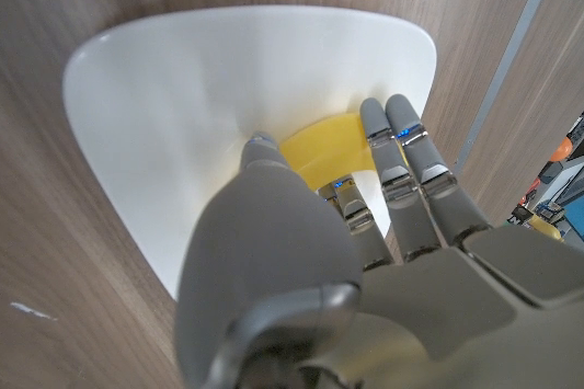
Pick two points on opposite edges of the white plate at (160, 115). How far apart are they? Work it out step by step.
True size ≈ 16.1 cm
Opposite edges: (103, 187), (375, 14)
Size in the image = √((375 - 103)² + (187 - 14)²) = 322 px
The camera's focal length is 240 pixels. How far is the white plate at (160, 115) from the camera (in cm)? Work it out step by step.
Depth = focal length · true size / size in the image = 240 · 16.1 / 322 = 12.0 cm
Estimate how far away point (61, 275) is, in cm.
15.5
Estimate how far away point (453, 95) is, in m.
0.227
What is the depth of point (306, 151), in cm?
13.7
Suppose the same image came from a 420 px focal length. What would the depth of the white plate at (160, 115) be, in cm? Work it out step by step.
Depth = focal length · true size / size in the image = 420 · 16.1 / 322 = 21.0 cm
